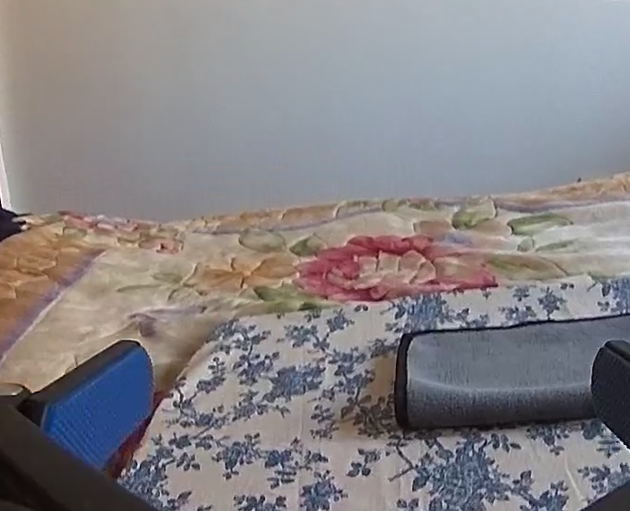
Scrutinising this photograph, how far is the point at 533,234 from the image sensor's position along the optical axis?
1.009m

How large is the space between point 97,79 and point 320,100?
2.224 ft

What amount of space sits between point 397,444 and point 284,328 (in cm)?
27.2

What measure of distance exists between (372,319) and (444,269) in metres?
0.220

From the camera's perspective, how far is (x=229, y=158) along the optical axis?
6.425 ft

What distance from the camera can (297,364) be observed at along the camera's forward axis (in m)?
0.638

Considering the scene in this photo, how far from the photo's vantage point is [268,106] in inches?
74.78

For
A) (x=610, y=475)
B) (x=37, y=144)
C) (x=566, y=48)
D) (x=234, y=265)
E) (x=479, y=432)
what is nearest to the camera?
(x=610, y=475)

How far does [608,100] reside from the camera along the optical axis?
1781mm

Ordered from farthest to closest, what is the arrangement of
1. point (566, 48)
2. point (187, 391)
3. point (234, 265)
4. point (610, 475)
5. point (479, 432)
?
point (566, 48) → point (234, 265) → point (187, 391) → point (479, 432) → point (610, 475)

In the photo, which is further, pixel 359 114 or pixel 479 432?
pixel 359 114

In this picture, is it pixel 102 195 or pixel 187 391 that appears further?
pixel 102 195

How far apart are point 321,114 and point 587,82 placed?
760 millimetres

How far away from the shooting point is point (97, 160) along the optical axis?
6.584 feet

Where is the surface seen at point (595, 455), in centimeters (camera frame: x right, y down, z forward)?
(18.8, 14.1, 42.7)

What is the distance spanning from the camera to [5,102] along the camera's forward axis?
198.4 cm

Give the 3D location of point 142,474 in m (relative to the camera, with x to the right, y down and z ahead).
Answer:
(-0.126, 0.160, 0.469)

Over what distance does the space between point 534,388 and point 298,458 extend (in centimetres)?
18.3

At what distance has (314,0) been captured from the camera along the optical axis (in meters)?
1.794

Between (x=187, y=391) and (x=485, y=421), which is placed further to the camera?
(x=187, y=391)

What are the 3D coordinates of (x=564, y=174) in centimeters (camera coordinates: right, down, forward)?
(71.2, -22.5, 186.0)

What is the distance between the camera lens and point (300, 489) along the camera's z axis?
0.439 metres

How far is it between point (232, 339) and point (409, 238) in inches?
16.20
